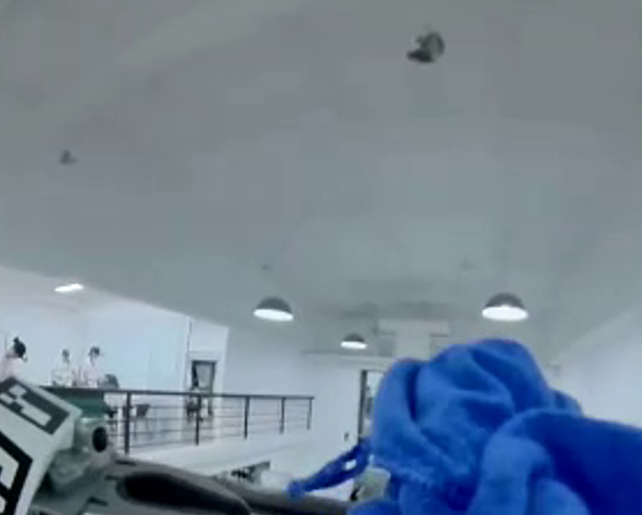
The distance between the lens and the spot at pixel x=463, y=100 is 2.6 m.
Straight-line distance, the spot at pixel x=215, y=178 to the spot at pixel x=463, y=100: 2.5 m.
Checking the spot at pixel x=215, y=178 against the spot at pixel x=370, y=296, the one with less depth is the spot at pixel x=215, y=178.
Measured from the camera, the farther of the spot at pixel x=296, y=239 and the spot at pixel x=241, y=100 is the spot at pixel x=296, y=239.
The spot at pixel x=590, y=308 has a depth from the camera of 3.2 m.
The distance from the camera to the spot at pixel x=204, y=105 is 3.2 m.
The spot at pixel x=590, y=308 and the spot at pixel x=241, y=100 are 4.0 m apart.
